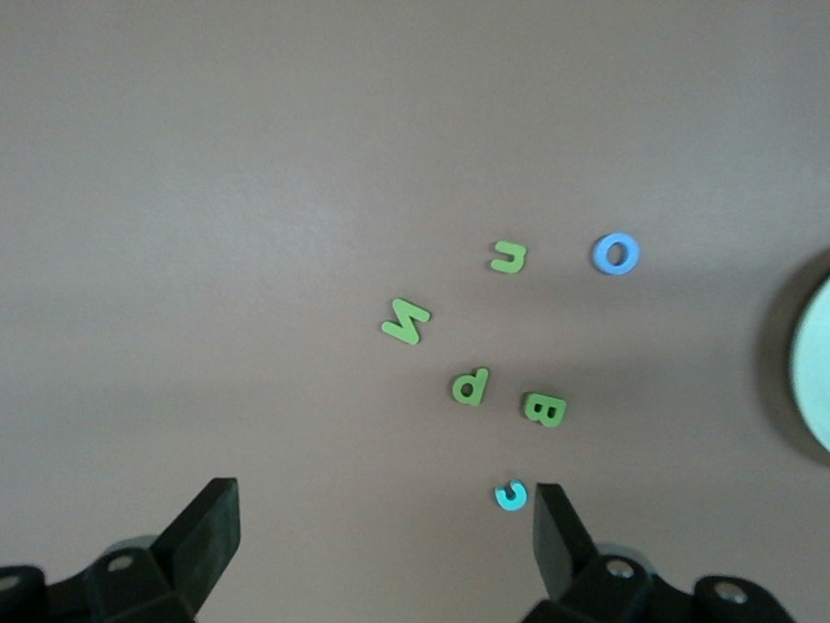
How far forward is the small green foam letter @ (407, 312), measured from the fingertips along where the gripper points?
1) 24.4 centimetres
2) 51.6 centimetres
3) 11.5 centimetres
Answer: 1
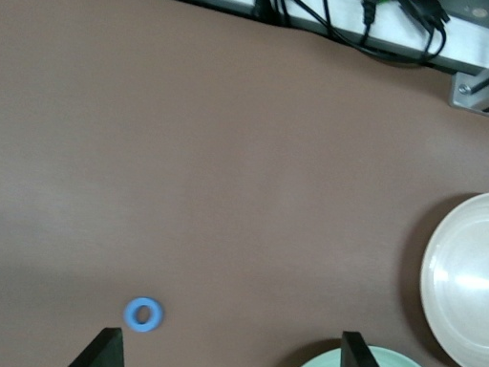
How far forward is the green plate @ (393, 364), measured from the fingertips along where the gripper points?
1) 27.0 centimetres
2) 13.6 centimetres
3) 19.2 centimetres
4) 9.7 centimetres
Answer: 3
